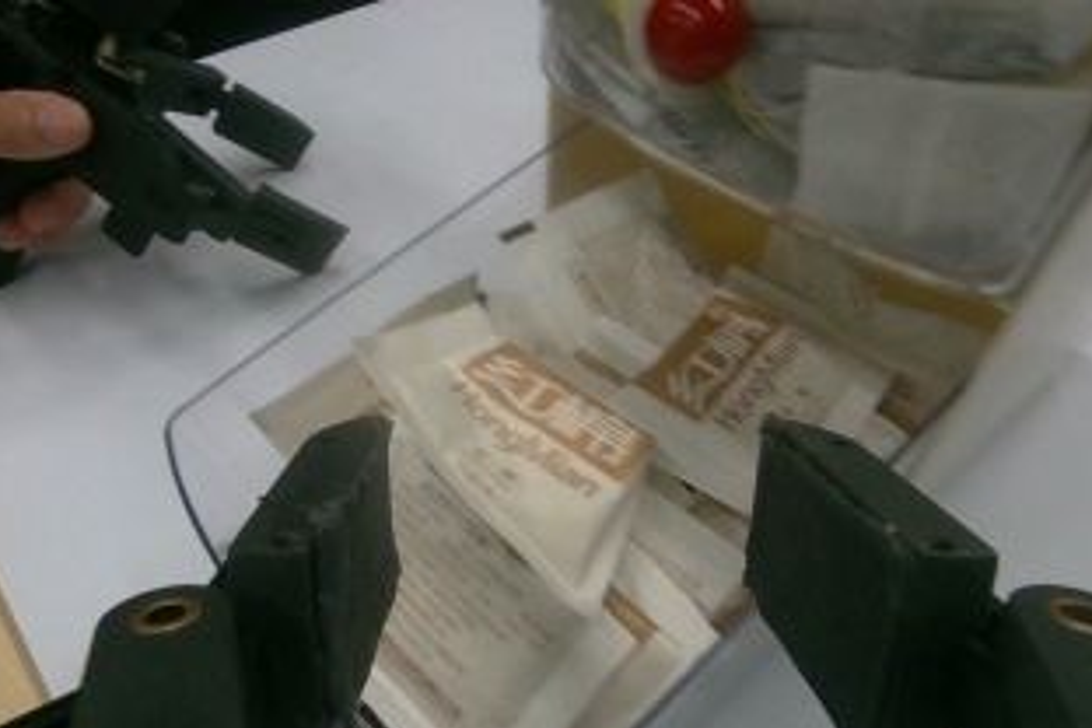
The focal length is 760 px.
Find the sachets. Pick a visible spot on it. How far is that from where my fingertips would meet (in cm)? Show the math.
Where the fingertips would meet: pixel (562, 464), depth ≈ 11.2 cm
Sachets: pixel (551, 439), depth ≈ 15.7 cm
Forward = object depth − fingertip depth = 15.7 − 11.2 = 4.5 cm
Right of the fingertips ≈ 0.1 cm
Down from the fingertips ≈ -0.2 cm
Total distance = √(forward² + right² + down²) = √(4.5² + 0.1² + (-0.2)²) = 4.5 cm
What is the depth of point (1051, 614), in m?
0.065
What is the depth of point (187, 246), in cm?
31.7
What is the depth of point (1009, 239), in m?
0.119
